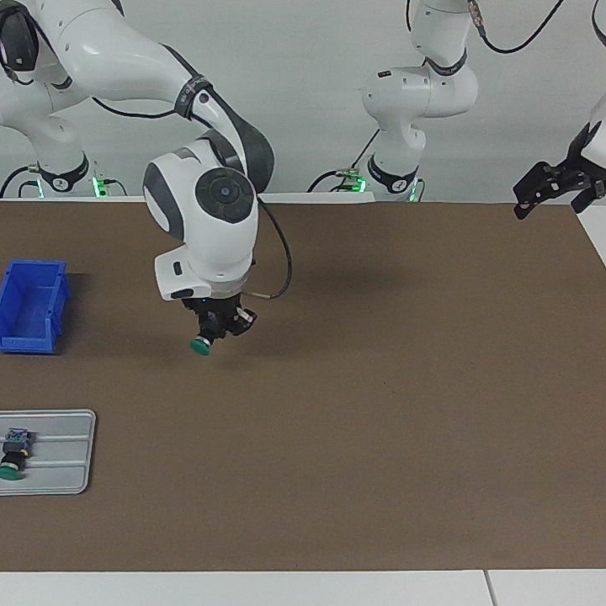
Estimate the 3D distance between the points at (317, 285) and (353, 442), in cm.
34.5
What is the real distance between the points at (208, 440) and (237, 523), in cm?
14.4
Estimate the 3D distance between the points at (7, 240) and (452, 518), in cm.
103.7
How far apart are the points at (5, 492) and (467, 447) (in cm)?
78.0
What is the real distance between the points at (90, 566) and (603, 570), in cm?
78.2
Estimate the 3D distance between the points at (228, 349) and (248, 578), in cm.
39.8
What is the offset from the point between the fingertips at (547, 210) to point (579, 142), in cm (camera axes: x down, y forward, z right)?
-6.4, -12.1, -3.5
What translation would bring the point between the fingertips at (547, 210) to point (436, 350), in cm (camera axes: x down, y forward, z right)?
23.0, 23.9, -6.8
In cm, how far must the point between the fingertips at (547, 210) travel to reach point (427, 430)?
41.1
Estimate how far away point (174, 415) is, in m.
0.926
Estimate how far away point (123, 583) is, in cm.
77.1
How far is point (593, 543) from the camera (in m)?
0.816
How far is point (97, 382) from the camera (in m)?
0.961
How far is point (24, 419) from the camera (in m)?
0.912
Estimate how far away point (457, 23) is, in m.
0.992
